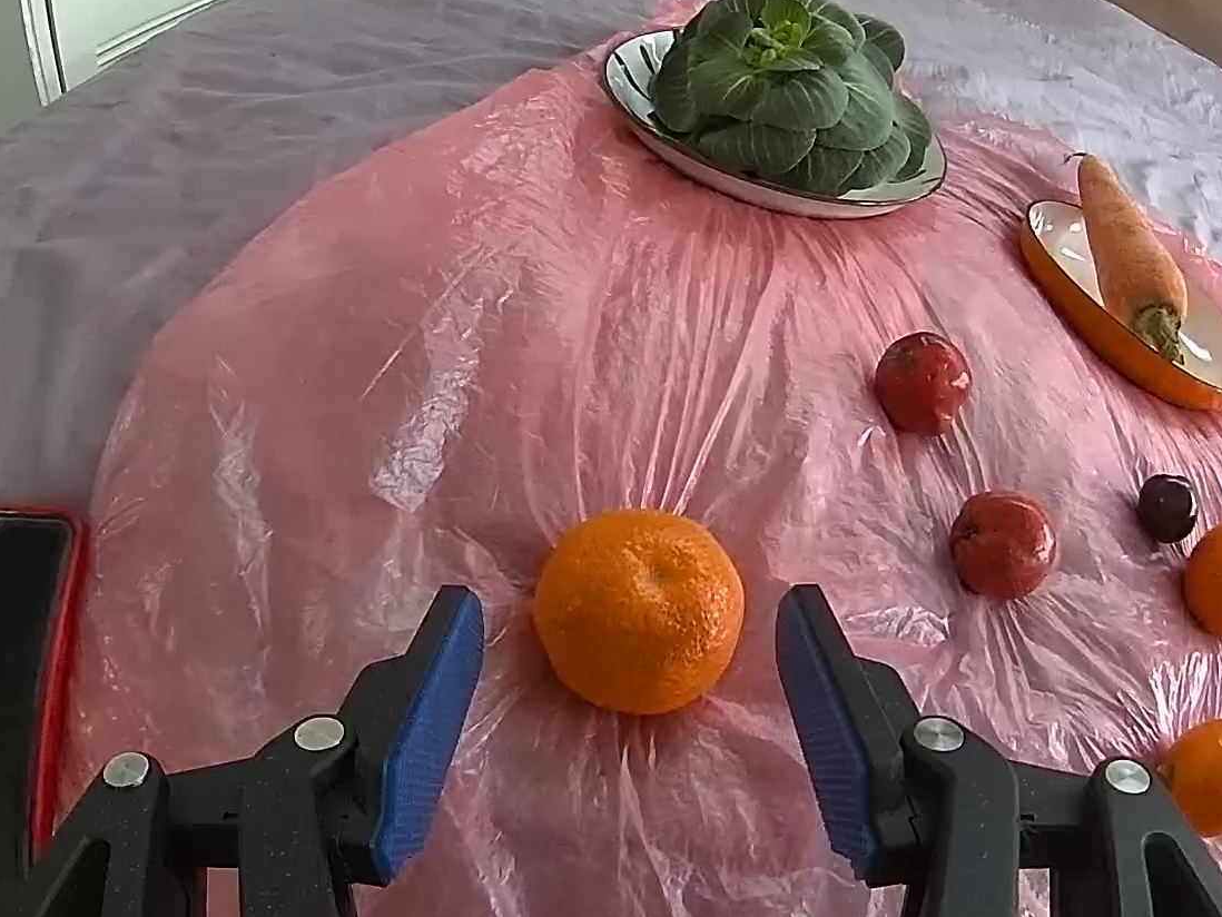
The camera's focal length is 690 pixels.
In this photo, of the white plate and the dark plum, the more distant one is the white plate.
In this photo, of the pink plastic sheet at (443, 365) and the large orange tangerine, the more distant one is the pink plastic sheet.
The distance between the lens and the red case is 119 mm.
The width across the large orange tangerine works out to 44 mm.
